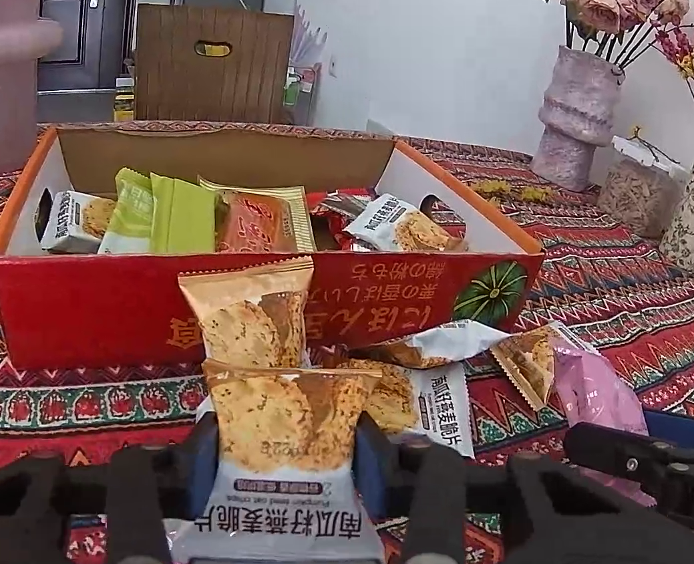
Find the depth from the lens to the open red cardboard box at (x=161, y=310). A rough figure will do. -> 228 millimetres from the camera.
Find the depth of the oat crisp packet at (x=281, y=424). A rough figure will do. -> 120 millimetres from the camera.
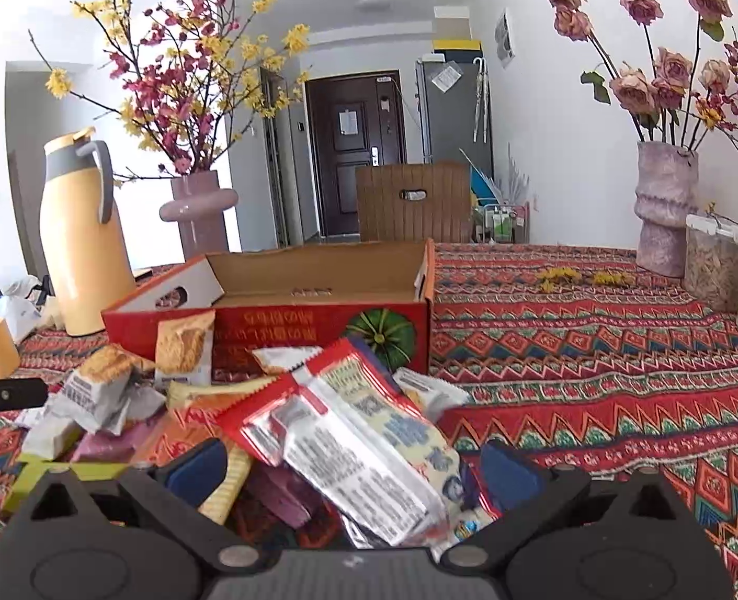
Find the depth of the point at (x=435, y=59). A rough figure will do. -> 2708 millimetres from the camera.
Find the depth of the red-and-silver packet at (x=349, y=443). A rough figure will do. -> 168 millimetres from the camera.
